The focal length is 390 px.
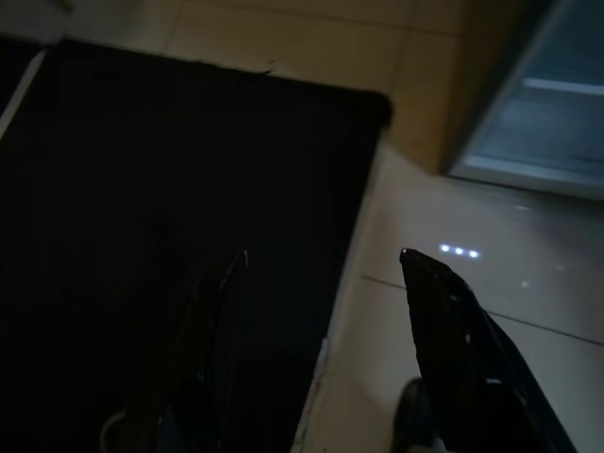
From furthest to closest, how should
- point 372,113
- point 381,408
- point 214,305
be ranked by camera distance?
1. point 372,113
2. point 381,408
3. point 214,305

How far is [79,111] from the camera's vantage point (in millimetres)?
929

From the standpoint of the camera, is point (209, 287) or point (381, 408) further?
point (381, 408)

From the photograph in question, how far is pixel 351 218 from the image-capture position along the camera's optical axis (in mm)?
758

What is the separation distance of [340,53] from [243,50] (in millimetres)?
233

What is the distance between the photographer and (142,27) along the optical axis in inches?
38.57

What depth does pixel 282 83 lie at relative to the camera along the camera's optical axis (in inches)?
34.48

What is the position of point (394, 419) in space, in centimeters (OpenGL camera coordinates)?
(14.9, -32.9, -64.8)

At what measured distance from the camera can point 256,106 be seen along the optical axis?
34.18 inches

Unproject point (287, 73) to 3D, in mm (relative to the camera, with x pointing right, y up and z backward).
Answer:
(-43, 354, -882)

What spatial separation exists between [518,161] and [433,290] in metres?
0.683

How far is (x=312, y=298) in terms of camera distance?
72.1cm

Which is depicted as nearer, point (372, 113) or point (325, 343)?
point (325, 343)

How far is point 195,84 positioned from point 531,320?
0.861 metres

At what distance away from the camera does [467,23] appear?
2.806 feet

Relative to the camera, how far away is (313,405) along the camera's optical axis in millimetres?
672

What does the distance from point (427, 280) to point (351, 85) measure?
83.2 centimetres
